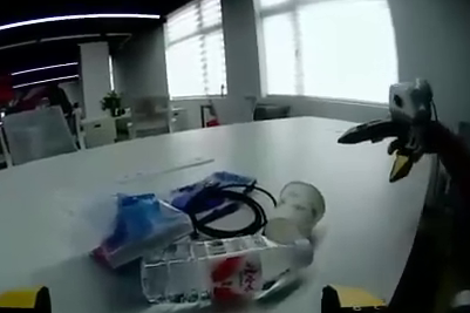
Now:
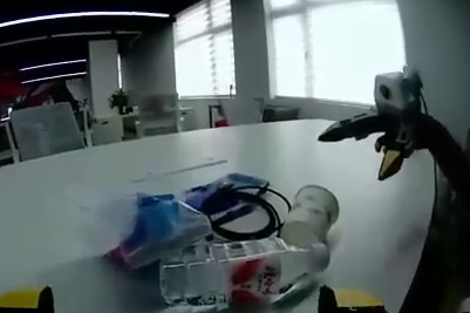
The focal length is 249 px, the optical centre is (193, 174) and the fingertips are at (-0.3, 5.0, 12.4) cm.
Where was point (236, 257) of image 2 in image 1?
[216, 254]
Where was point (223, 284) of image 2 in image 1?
[203, 281]
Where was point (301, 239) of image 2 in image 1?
[284, 236]
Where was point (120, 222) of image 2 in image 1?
[101, 222]
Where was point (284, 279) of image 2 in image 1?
[266, 276]
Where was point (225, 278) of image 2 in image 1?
[205, 275]
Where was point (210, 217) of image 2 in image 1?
[193, 216]
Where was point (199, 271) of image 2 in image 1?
[179, 269]
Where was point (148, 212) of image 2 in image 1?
[128, 212]
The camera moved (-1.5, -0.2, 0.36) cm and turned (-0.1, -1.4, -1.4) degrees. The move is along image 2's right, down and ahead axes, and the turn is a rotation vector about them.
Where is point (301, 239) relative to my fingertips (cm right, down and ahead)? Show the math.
Same point in image 1: (284, 236)
Lens distortion: too large to triangulate
Depth by eye ≈ 26.5 cm
Right of the camera ≈ 12.7 cm
Down from the camera ≈ 7.6 cm
From the fingertips = (right, down, depth) - fingertips = (12.7, 7.6, 26.5) - (-0.3, 5.0, 12.4) = (13.0, 2.6, 14.1) cm
Between the fingers? no
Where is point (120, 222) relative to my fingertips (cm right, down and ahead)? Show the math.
Same point in image 1: (101, 222)
Lens distortion: too large to triangulate
Depth by eye ≈ 22.8 cm
Right of the camera ≈ -7.0 cm
Down from the camera ≈ 4.5 cm
From the fingertips = (right, down, depth) - fingertips = (-7.0, 4.5, 22.8) - (-0.3, 5.0, 12.4) = (-6.7, -0.5, 10.4) cm
Between the fingers? no
